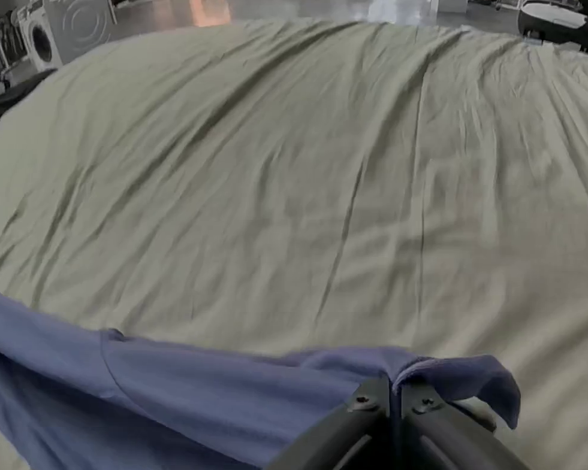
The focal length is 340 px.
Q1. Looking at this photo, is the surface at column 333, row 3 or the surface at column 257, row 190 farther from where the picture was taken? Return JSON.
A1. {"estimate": "surface at column 333, row 3"}

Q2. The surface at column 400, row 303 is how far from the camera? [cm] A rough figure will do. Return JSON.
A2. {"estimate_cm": 27}

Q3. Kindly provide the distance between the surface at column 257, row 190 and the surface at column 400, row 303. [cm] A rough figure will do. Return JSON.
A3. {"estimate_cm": 21}

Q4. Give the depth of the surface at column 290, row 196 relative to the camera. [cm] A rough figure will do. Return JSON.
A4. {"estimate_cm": 37}

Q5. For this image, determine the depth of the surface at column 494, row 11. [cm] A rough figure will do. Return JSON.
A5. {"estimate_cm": 253}

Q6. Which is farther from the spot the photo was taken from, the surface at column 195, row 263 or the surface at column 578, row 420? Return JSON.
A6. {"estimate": "surface at column 195, row 263"}

